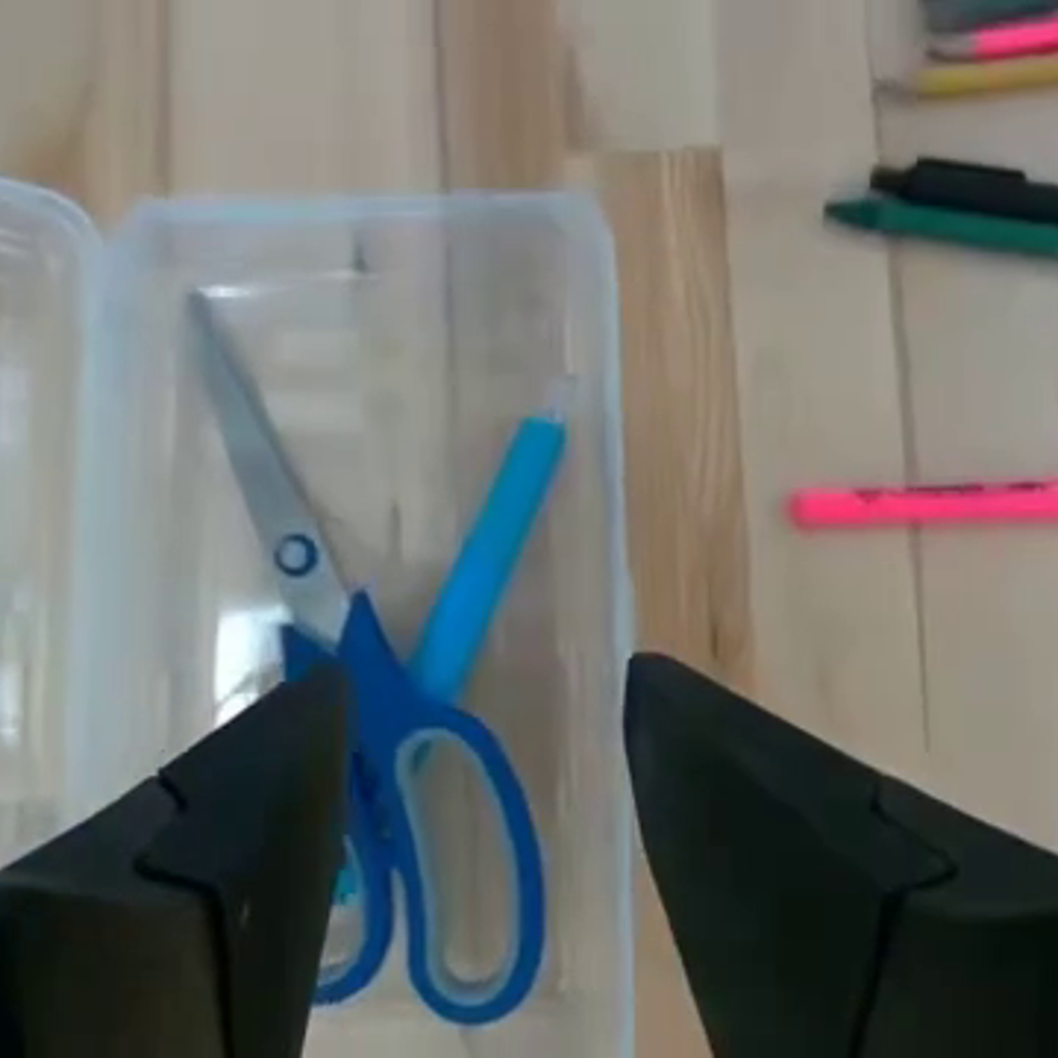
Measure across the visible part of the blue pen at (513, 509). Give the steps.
Actual span ≈ 9.2 cm
Edges: (427, 691), (572, 386)
Span in pixels = √((572 - 427)² + (691 - 386)²) = 338 px
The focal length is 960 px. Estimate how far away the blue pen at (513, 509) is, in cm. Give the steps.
Depth = focal length × actual span / span in pixels = 960 × 9.2 / 338 = 26.1 cm
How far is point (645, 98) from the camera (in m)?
0.270
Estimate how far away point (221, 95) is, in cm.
27.5
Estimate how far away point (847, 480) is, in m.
0.256
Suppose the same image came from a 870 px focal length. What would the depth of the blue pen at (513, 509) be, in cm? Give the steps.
Depth = focal length × actual span / span in pixels = 870 × 9.2 / 338 = 23.7 cm
